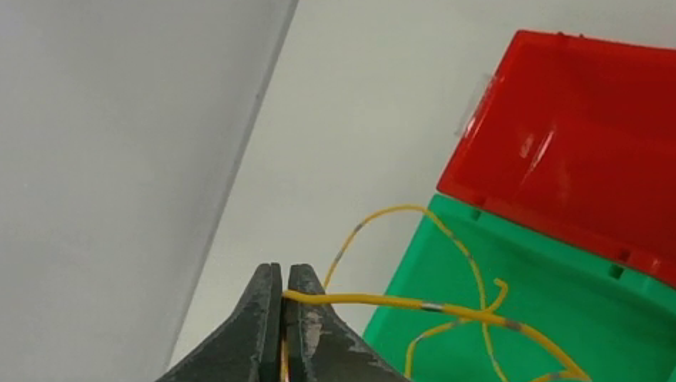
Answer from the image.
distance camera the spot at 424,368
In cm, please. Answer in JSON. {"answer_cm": 45.0}
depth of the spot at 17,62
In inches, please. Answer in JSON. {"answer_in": 20.3}
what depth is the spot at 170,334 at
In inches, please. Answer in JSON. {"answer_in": 26.0}
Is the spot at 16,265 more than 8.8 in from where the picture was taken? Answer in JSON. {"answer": true}
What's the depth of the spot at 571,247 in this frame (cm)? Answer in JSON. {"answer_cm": 34.4}
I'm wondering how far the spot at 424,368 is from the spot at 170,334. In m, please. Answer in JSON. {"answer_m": 0.325}
